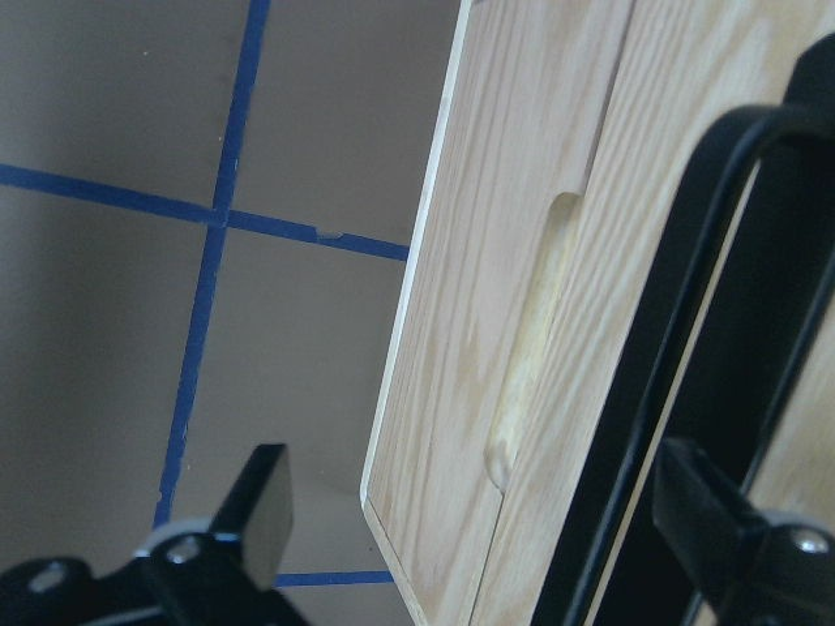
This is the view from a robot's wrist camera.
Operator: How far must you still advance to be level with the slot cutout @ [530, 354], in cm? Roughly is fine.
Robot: 9 cm
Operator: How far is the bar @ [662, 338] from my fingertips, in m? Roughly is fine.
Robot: 0.06 m
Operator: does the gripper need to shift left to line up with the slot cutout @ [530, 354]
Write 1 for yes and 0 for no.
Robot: 0
